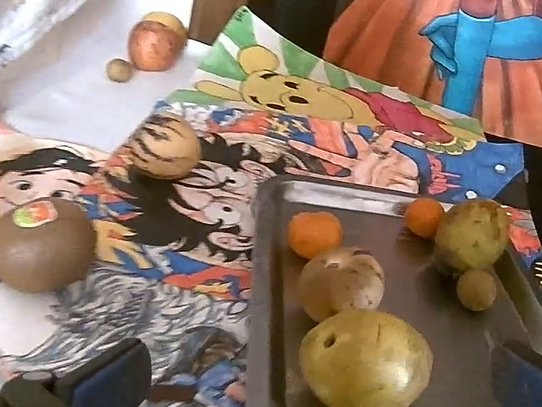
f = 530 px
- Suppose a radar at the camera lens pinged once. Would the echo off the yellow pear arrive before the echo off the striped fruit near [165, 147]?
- Yes.
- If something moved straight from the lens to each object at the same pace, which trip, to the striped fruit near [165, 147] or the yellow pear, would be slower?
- The striped fruit.
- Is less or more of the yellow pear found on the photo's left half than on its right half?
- Less.
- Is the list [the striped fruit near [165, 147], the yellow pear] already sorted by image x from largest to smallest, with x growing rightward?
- No.
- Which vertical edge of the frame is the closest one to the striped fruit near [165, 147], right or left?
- Left.
